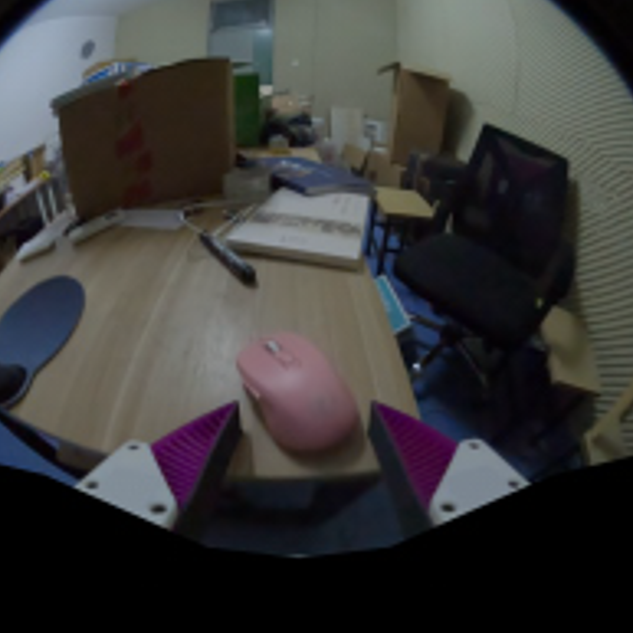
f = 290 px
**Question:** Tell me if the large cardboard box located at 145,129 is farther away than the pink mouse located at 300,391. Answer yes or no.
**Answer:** yes

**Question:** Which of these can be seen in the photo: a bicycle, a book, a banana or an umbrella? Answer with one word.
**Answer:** Book

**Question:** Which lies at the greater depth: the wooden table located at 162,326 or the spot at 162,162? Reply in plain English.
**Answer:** I think the spot at 162,162.

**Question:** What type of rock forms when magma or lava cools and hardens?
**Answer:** Igneous rock

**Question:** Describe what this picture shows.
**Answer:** A gripper with purple pads reaches towards a pink mouse on a wooden desk in a cluttered room with boxes and a chair.

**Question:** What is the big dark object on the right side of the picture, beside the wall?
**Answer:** It is a black office chair.

